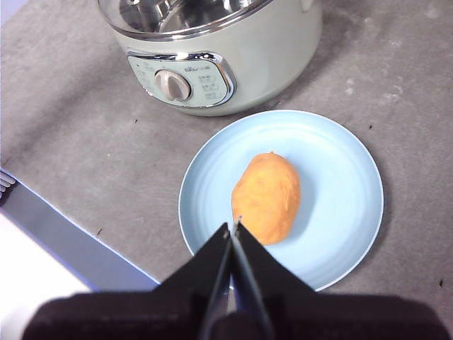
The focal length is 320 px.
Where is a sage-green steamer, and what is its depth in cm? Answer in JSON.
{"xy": [213, 54], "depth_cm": 31.0}
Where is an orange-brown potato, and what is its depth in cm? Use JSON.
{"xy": [267, 197], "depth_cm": 28.6}
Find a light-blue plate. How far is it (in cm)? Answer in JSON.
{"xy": [340, 191], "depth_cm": 32.3}
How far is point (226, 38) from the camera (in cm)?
30.0
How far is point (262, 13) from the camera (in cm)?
29.4
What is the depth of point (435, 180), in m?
0.310
